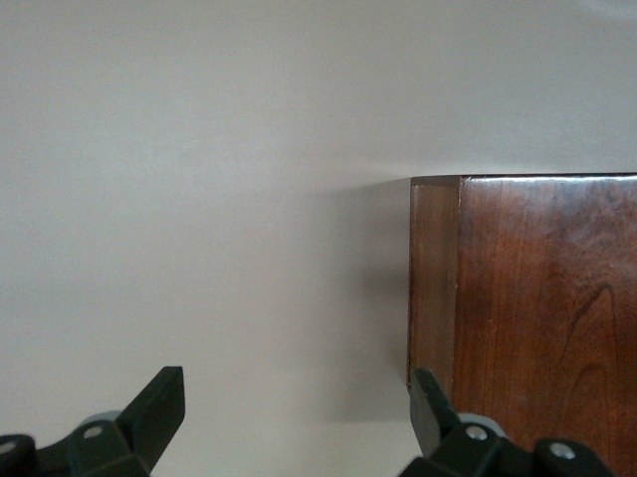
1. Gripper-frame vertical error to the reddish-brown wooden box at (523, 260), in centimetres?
2.3 centimeters up.
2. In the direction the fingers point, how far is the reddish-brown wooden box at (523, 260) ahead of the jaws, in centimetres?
23.4 centimeters.
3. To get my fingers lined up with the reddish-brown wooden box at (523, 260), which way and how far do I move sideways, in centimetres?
21.7 centimeters to the right.
